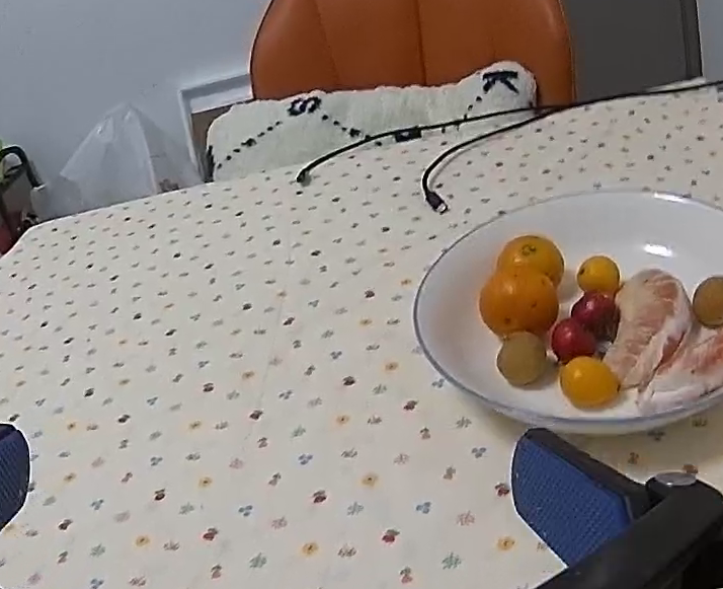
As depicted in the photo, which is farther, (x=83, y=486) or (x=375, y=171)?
(x=375, y=171)

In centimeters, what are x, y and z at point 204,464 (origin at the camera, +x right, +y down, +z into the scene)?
(-8.4, 9.4, 40.1)

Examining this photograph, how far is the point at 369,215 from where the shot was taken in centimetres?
60.7

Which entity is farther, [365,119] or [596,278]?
[365,119]

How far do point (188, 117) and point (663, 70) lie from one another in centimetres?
128.2

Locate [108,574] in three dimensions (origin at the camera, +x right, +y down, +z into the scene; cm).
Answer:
(-12.2, 14.1, 34.4)

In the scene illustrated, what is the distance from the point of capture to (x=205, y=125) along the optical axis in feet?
6.183

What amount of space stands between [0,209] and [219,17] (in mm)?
788

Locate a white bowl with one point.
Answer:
(685,240)

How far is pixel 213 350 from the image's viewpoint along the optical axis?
0.495m

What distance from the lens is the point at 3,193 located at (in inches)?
74.70

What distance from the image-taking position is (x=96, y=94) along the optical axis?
75.98 inches

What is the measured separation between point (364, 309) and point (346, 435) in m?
0.116

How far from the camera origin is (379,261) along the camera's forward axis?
0.540m

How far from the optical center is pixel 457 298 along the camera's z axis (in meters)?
0.436

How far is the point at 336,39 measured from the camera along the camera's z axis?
1069mm

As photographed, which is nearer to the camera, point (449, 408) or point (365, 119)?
point (449, 408)

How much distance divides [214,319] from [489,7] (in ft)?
2.159
